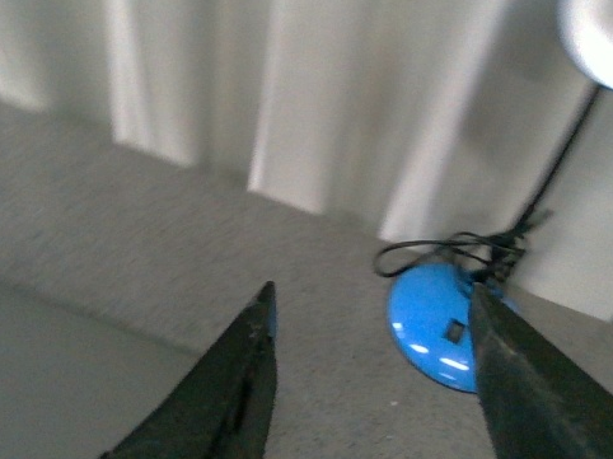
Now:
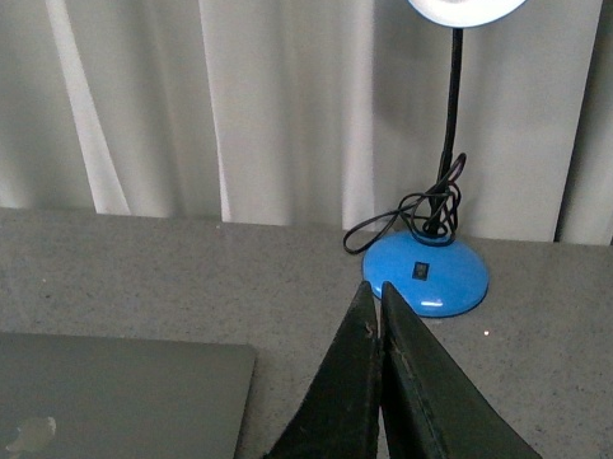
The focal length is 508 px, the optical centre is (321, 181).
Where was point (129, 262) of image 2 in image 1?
[133, 216]
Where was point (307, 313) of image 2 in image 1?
[313, 340]
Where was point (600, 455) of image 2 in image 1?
out of view
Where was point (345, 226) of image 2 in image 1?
[382, 236]
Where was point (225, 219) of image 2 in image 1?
[252, 188]
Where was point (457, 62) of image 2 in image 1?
[587, 110]
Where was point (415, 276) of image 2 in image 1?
[445, 336]
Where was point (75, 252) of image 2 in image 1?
[79, 186]
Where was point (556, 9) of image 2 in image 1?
out of view
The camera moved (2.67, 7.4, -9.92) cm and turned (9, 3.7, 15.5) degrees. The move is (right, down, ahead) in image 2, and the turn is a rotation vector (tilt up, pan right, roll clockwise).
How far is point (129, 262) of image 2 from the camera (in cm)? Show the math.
In image 1: (133, 216)
Lens distortion: small
With the camera's turn undone = (133, 216) rotated by (-9, -3.7, -15.5) degrees = (117, 356)
Disparity in y = 356 - 262 = 94 px
Pixels from centre = 356 - 181 = 175 px
Depth = (focal length * move down - pixels from centre * move ahead) / disparity = (508 * 7.4 - 175 * (-9.92)) / 94 = (3759.2 - (-1736)) / 94 = 5495.2 / 94 = 58.5 cm
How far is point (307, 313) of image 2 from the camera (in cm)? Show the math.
In image 1: (313, 340)
Lens distortion: small
With the camera's turn undone = (313, 340) rotated by (-9, -3.7, -15.5) degrees = (336, 433)
Disparity in y = 433 - 313 = 120 px
Pixels from centre = 433 - 181 = 252 px
Depth = (focal length * move down - pixels from centre * move ahead) / disparity = (508 * 7.4 - 252 * (-9.92)) / 120 = (3759.2 - (-2499.84)) / 120 = 6259.04 / 120 = 52.2 cm
